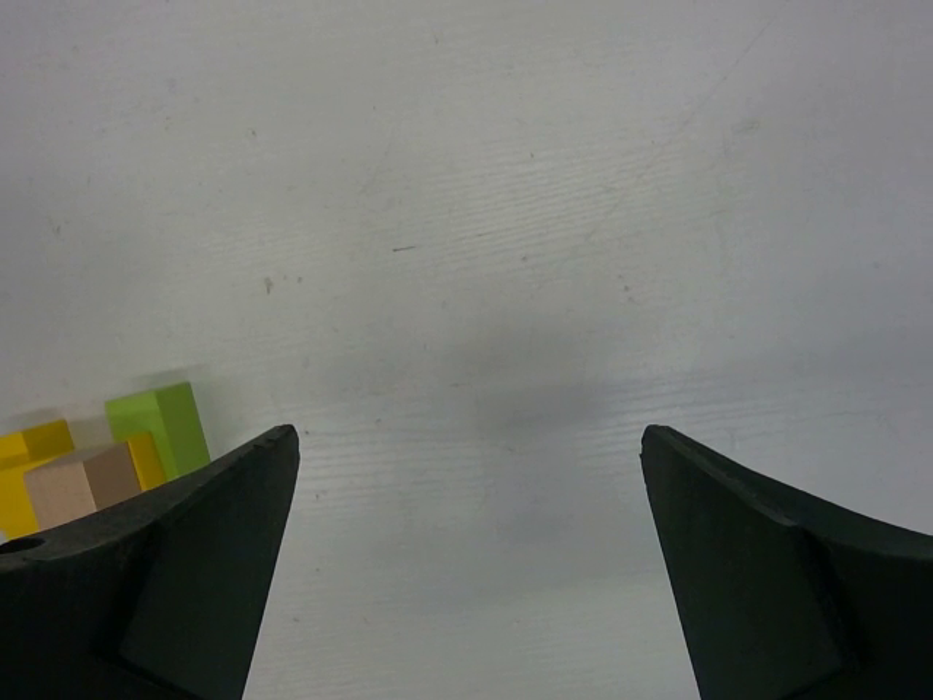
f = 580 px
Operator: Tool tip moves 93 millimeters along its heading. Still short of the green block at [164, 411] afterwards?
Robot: no
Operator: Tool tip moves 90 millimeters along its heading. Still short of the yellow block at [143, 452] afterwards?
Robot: no
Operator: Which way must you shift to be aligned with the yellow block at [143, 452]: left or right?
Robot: The yellow block at [143, 452]? left.
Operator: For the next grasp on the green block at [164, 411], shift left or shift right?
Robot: From what I can see, left.
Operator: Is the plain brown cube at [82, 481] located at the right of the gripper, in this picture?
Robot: no
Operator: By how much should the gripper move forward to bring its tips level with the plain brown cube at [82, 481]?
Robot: Looks like 15 millimeters.
